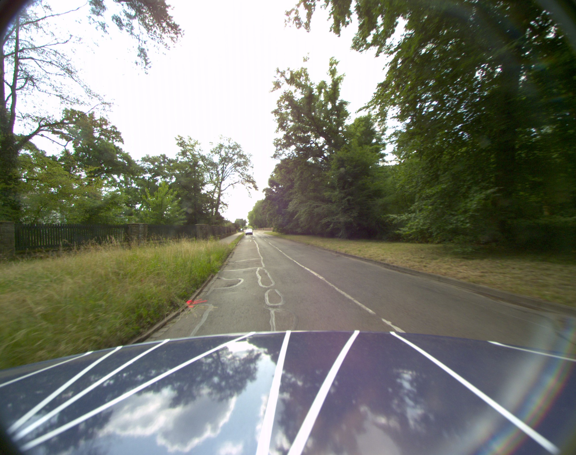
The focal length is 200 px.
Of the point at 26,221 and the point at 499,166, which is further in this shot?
the point at 26,221

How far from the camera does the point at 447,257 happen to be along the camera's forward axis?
27.8 ft

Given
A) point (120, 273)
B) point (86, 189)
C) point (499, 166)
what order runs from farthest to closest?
point (86, 189)
point (499, 166)
point (120, 273)

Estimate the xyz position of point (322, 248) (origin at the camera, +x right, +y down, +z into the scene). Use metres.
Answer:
(2.53, 1.45, 15.47)

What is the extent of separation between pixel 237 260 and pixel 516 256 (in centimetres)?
1252

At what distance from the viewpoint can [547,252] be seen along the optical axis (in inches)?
334

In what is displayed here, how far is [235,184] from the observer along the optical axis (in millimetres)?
52488

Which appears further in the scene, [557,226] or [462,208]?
[557,226]

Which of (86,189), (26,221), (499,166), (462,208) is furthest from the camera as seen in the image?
(86,189)

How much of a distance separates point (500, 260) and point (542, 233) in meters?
5.78

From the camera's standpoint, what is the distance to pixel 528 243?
9132mm

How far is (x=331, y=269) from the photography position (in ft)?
26.7

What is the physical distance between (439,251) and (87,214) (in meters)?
22.7

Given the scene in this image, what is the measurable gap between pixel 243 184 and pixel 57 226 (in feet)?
124

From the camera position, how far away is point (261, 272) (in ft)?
25.5

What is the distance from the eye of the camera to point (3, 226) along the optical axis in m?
9.28

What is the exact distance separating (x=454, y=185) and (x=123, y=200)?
68.9 ft

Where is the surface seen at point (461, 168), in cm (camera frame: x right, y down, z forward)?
(630, -225, 740)

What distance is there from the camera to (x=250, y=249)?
1616cm

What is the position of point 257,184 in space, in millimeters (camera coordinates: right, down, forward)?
(-7723, -11257, 50112)

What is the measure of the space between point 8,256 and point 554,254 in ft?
78.9

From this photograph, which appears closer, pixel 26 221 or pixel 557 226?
pixel 557 226

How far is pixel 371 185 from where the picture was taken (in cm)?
1894
